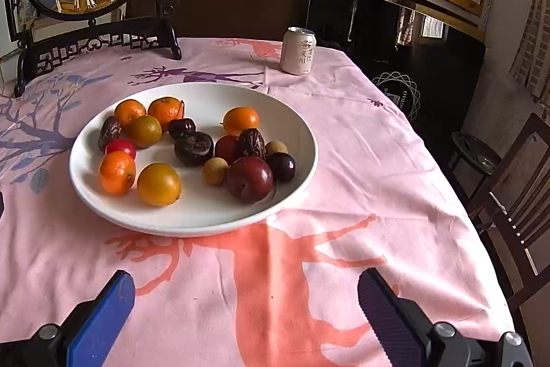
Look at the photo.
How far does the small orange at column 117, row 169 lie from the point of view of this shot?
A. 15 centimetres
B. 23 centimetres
B.
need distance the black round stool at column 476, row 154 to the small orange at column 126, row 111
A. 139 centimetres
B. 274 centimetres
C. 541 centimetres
A.
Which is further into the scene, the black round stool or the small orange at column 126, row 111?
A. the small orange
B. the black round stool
B.
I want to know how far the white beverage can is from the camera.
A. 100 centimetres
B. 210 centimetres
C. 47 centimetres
C.
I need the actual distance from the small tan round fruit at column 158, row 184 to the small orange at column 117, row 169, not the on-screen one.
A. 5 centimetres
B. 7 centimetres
A.
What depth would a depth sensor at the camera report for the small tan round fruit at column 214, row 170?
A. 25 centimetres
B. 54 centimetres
A.
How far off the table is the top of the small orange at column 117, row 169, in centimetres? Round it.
4 centimetres
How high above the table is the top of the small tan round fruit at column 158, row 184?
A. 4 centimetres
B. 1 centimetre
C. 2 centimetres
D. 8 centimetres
A.
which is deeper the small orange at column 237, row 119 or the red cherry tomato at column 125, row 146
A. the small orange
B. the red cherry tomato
A.
